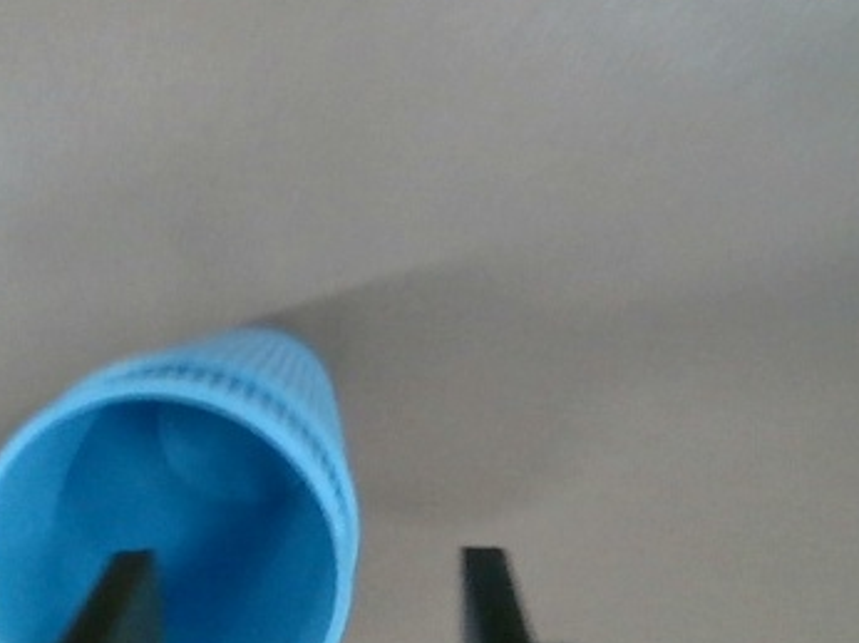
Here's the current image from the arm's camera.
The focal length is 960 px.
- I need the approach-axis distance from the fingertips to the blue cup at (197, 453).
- Still 13.9 cm.
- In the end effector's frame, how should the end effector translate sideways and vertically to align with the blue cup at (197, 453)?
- It's 4.3 cm left and 2.2 cm down in the gripper's frame.
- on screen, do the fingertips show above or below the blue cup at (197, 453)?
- The fingertips appear below the blue cup at (197, 453) in the 2D image.
